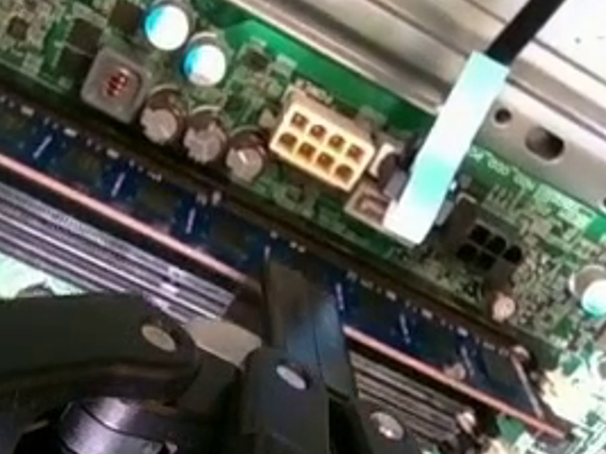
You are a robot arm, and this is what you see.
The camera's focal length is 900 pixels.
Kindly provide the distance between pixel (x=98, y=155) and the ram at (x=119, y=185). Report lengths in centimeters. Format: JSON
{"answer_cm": 0.8}
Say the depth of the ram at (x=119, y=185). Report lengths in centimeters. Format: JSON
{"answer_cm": 16.6}
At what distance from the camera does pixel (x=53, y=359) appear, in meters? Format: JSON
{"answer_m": 0.094}
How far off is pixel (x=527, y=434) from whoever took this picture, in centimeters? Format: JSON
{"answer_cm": 21.9}
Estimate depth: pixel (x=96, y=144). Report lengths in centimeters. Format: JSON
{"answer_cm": 17.1}
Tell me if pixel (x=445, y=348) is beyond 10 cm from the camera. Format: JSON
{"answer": true}
